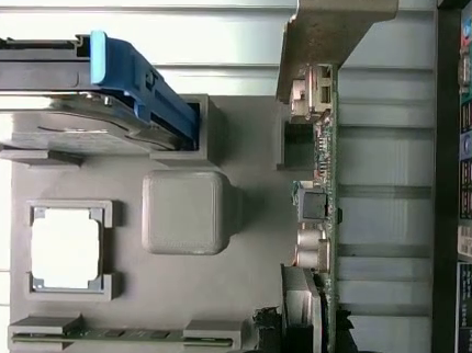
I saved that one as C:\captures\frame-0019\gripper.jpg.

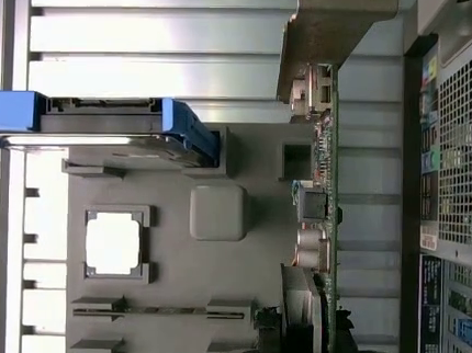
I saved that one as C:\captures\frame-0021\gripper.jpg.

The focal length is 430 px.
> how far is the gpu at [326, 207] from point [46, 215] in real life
Estimated: 12.6 inches.
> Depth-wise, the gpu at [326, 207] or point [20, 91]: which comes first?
The closer one is the gpu at [326, 207].
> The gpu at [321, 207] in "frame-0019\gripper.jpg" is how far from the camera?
5.6 inches or so.
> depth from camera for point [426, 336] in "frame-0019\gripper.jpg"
It's about 10.7 inches away.
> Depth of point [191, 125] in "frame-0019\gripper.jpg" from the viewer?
It's about 9.9 inches away.
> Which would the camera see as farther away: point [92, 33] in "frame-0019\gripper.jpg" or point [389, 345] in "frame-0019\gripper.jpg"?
point [389, 345] in "frame-0019\gripper.jpg"
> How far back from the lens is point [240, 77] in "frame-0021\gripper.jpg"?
That's 14.9 inches.
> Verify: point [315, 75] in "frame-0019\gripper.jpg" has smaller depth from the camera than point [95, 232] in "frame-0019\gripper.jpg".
Yep.
